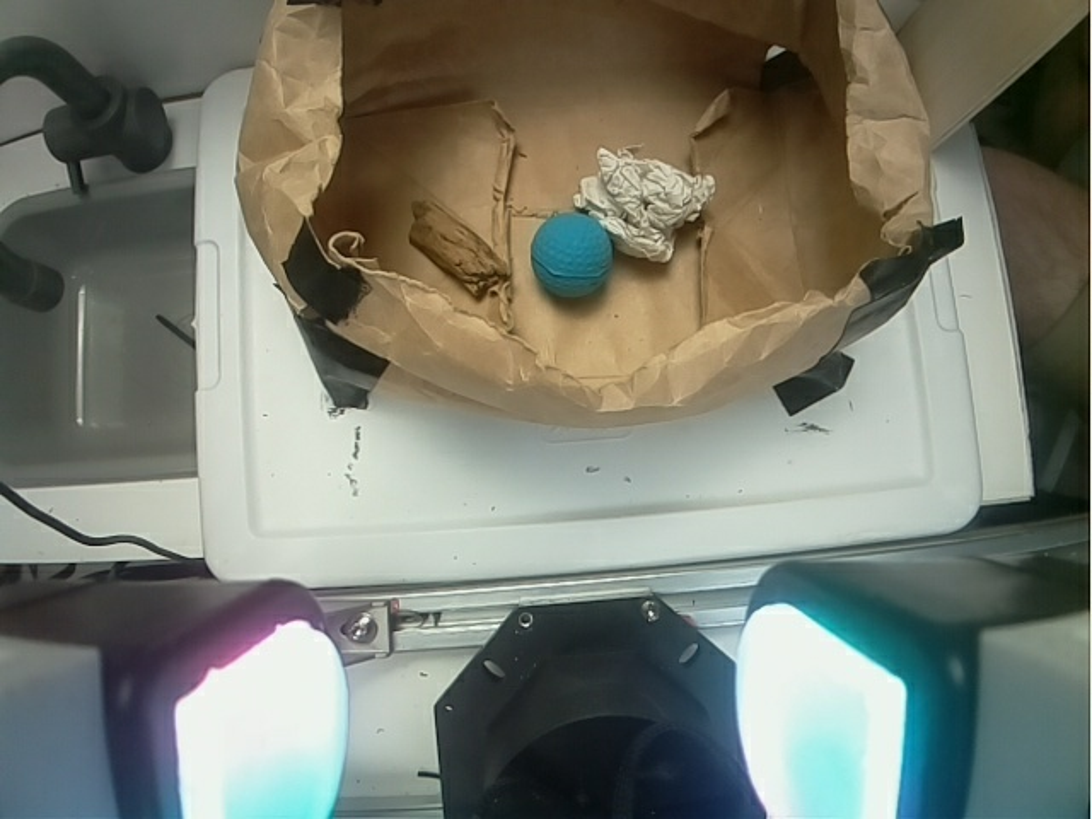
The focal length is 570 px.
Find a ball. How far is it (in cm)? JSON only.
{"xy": [570, 256], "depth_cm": 26.6}
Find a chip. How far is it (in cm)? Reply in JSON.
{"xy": [458, 241], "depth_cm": 27.9}
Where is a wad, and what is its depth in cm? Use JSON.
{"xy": [644, 198], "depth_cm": 27.1}
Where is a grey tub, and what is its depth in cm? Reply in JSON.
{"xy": [87, 326], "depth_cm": 35.0}
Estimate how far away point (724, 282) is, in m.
0.293
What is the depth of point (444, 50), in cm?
28.6
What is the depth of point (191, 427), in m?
0.303
